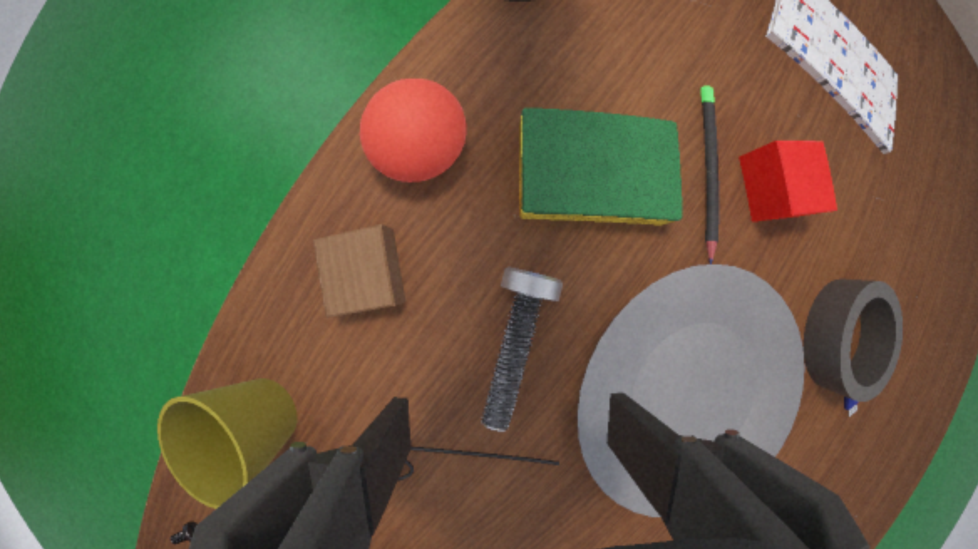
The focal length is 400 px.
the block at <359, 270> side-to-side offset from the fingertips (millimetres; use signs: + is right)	-88
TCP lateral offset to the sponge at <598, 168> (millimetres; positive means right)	+60
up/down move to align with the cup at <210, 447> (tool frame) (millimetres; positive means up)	-64
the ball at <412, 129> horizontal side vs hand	left
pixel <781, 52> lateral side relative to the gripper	right
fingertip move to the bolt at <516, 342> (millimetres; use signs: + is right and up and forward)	[+10, +18, +92]
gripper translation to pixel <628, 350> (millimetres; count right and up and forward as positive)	[+89, +9, +105]
